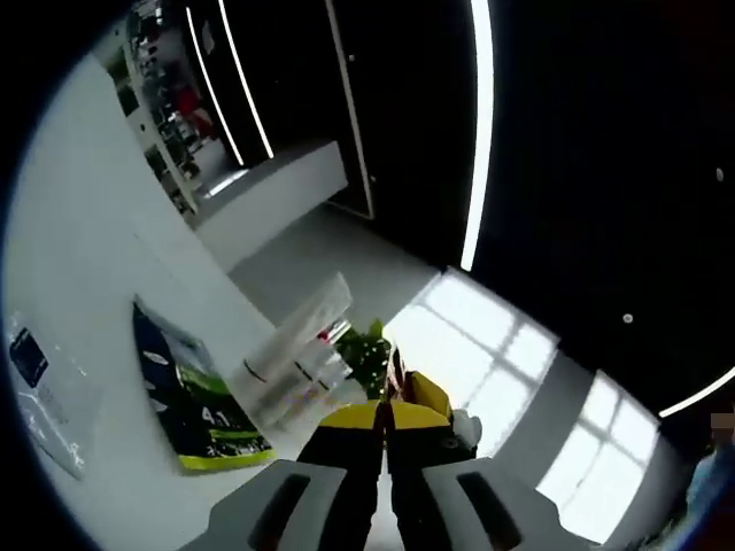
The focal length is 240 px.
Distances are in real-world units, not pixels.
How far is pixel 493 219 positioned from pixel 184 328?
246.1 centimetres

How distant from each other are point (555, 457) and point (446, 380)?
149.7cm

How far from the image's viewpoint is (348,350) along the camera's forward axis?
90.2 cm

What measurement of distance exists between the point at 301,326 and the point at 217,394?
5.06 inches

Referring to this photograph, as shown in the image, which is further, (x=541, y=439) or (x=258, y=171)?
(x=258, y=171)

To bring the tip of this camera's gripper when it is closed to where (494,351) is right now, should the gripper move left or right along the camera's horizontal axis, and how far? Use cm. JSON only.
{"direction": "right", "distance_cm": 120.7}

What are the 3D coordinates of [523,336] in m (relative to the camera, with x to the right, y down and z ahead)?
(1.591, 0.527, 2.302)

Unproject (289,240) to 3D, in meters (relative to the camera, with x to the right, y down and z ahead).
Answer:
(-1.329, -0.728, 3.430)

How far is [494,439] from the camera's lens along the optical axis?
175.6 centimetres

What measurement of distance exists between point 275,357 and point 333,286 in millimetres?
108

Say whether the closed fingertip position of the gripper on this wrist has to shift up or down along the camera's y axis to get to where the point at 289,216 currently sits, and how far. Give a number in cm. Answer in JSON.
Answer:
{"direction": "up", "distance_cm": 94.3}

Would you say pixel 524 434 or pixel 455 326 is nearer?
pixel 524 434

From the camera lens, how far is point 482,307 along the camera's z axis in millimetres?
2581

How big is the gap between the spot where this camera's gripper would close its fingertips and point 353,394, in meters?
0.776

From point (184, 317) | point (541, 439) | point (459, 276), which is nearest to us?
point (184, 317)

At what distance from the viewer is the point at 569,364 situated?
1986 millimetres

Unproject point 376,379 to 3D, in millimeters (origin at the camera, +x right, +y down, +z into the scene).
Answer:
(-9, 339, 869)

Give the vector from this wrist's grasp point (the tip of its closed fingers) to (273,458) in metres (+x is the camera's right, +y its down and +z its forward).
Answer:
(-0.104, 0.123, 0.062)

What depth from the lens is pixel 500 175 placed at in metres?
1.739

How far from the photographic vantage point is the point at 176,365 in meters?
0.167

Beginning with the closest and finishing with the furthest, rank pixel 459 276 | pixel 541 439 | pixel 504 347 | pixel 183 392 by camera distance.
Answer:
1. pixel 183 392
2. pixel 541 439
3. pixel 504 347
4. pixel 459 276

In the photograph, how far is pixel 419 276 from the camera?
288.8 centimetres

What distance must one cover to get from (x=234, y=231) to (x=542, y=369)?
3.619m

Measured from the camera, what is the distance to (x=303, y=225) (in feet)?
11.837

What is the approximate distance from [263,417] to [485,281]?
2.925 m

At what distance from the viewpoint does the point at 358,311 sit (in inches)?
105.87
